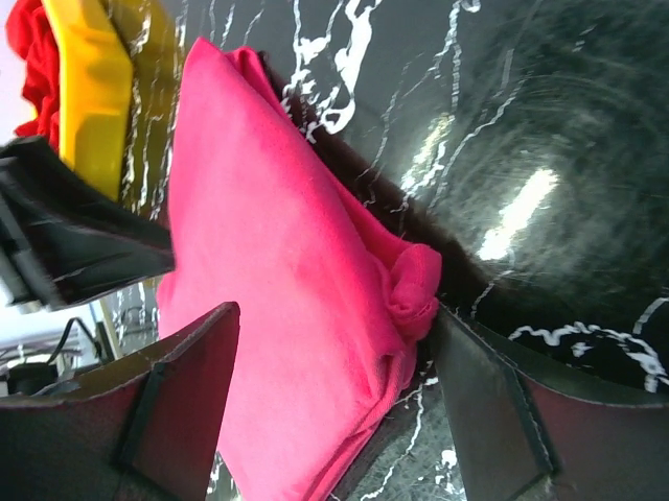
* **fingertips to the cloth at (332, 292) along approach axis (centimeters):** 0.7
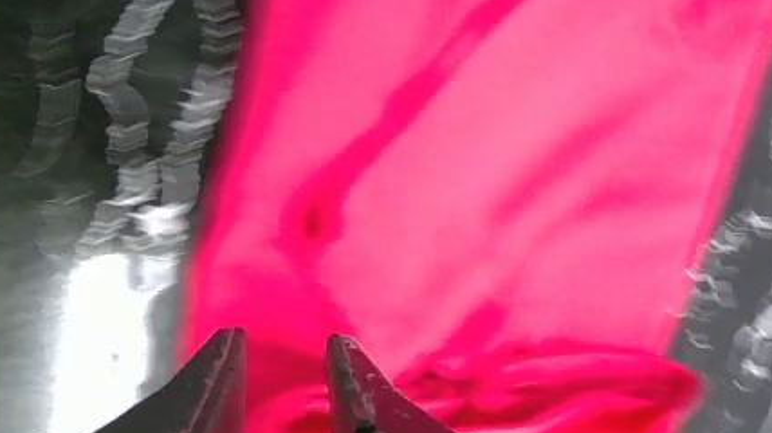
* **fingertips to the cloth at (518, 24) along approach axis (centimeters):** 12.2
